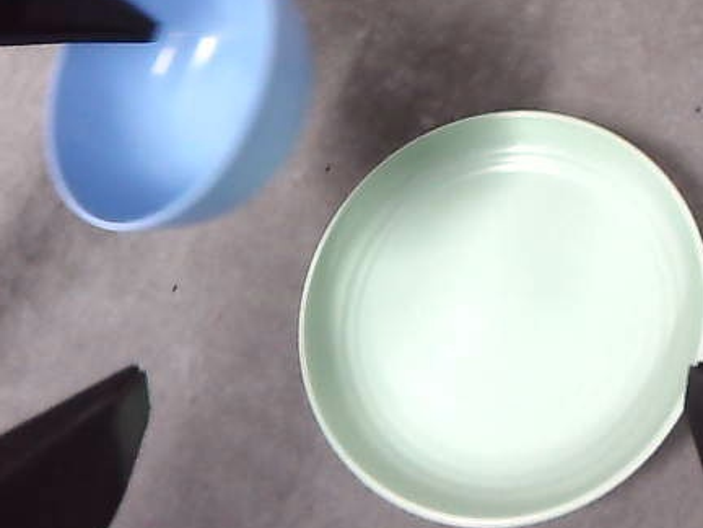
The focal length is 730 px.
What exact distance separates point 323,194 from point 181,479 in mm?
175

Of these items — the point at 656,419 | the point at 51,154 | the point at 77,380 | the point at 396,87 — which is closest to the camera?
the point at 656,419

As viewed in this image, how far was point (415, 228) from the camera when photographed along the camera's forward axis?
389 millimetres

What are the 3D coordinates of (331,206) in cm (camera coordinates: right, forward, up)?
(-1.2, 43.4, 3.4)

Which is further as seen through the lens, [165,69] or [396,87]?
[396,87]

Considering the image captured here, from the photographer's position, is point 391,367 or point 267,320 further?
point 267,320

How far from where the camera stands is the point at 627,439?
0.301 meters

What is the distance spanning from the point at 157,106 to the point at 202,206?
0.102 metres

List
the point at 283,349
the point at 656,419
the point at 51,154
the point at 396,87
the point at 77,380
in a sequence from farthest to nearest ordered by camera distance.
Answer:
the point at 77,380, the point at 396,87, the point at 283,349, the point at 51,154, the point at 656,419

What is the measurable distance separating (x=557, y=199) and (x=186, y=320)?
0.760ft

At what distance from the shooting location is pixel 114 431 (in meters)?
0.117

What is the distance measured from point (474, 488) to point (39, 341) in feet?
1.034

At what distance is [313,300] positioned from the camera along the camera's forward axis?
384 mm

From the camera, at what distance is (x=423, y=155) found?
387mm

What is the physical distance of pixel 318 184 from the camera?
444mm

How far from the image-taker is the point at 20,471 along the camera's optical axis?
9.5 centimetres

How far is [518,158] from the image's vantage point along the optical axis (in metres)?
0.373

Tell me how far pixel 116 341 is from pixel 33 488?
39.1 centimetres

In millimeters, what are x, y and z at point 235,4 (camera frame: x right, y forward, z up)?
(-56, 351, 125)

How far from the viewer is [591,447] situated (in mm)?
314

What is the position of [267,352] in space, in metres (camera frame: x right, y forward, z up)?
(-0.046, 0.419, -0.049)

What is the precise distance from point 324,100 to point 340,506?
0.794ft

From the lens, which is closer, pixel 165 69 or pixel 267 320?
pixel 165 69
